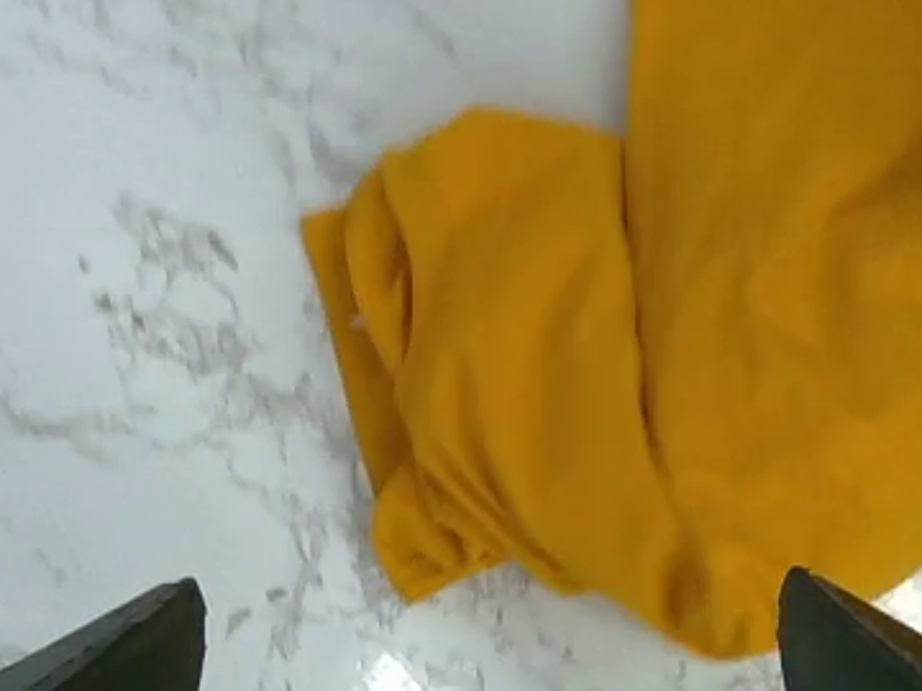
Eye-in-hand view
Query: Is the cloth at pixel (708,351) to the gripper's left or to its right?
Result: From what I can see, right.
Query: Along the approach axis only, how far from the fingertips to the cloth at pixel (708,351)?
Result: 200 mm ahead.
